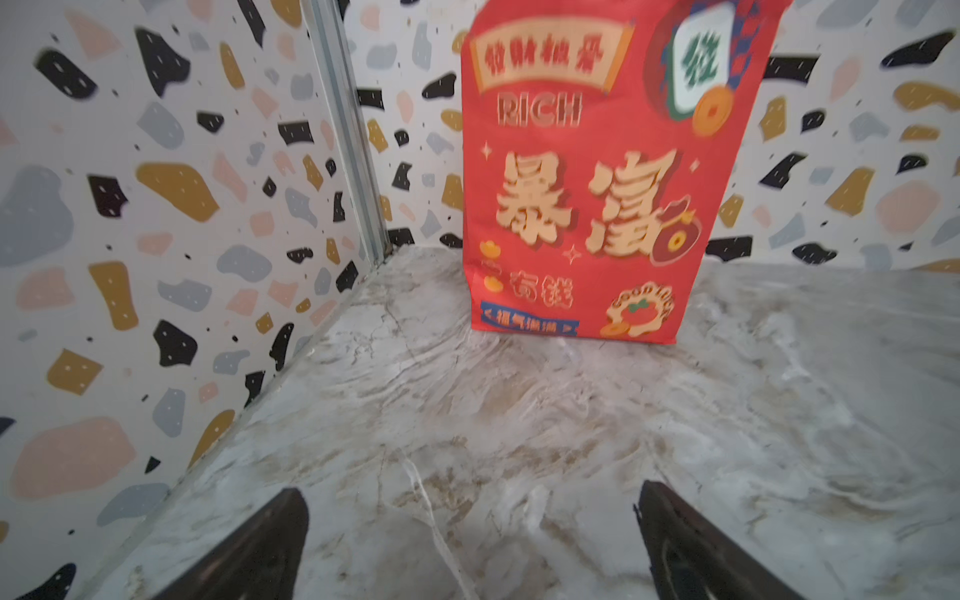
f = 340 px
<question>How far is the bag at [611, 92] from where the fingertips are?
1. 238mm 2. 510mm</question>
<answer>1</answer>
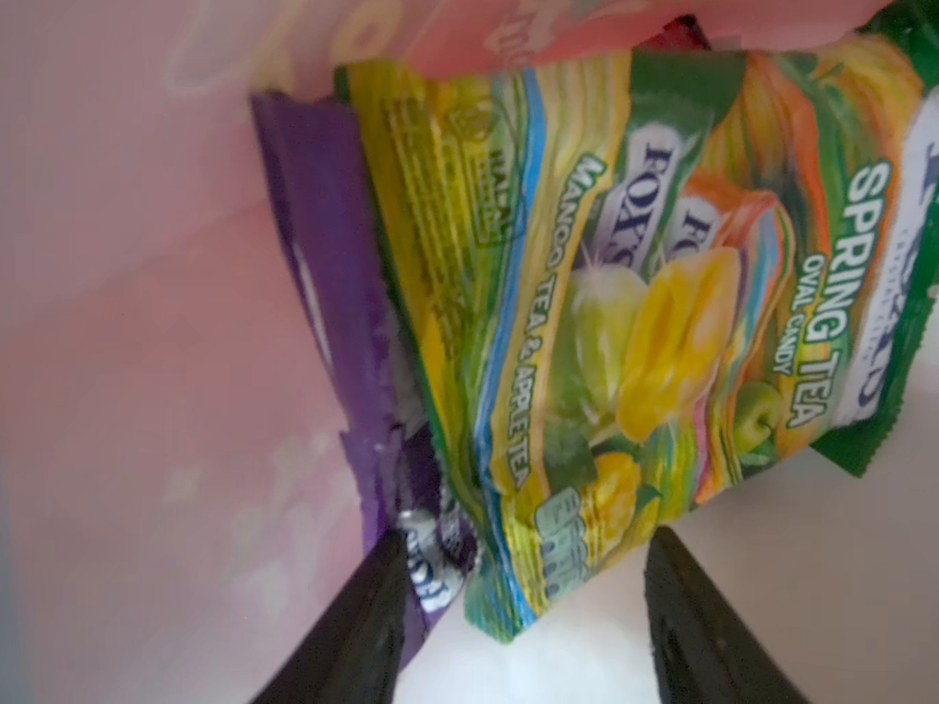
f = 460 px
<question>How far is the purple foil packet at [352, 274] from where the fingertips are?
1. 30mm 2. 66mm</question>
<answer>2</answer>
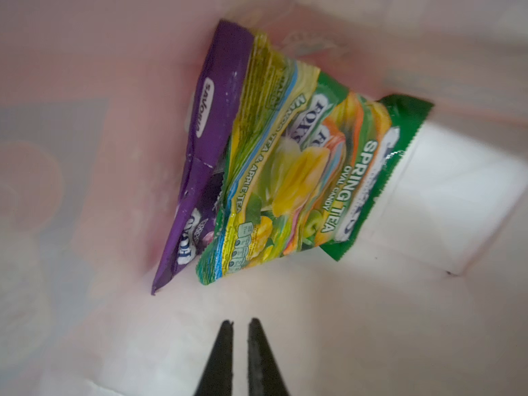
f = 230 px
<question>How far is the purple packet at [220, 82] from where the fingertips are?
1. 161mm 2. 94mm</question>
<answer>2</answer>
